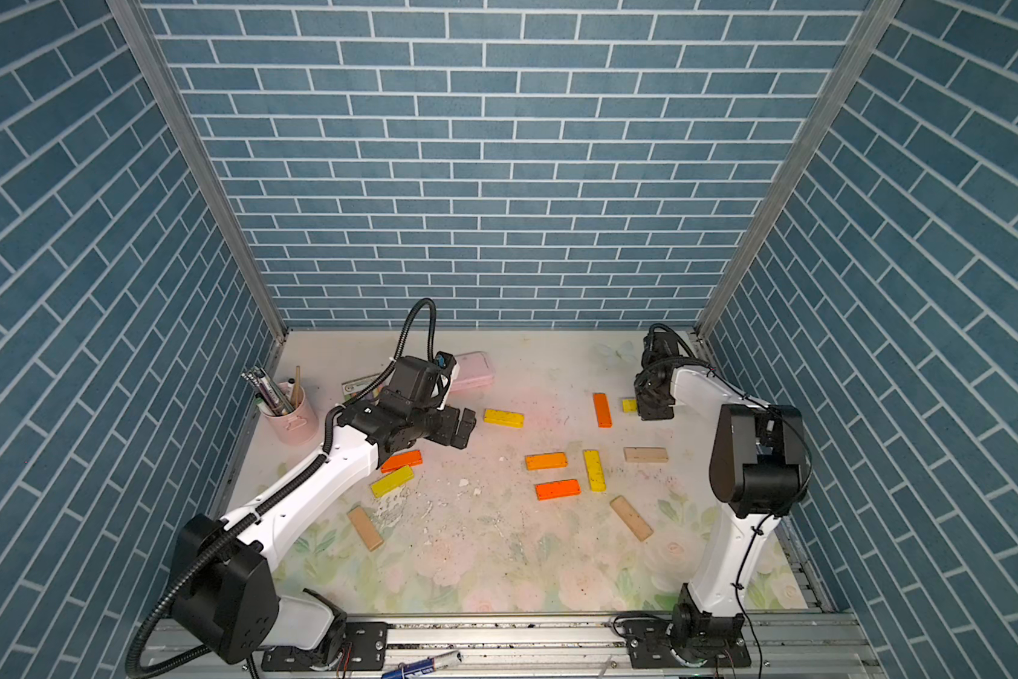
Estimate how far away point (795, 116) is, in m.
0.85
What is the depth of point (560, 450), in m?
1.00
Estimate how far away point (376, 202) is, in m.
0.98
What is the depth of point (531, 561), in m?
0.85
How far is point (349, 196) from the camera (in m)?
0.97
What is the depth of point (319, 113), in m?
0.84
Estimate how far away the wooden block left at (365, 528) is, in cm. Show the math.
Endpoints: (352, 509), (378, 548)
Actual span ~ 9.4 cm
Apparent span = sqrt((378 - 352)**2 + (548 - 509)**2) = 47 px
Focal length ~ 440 px
Depth = focal length * actual span / apparent span = 440 * 9.4 / 47 = 88.0 cm
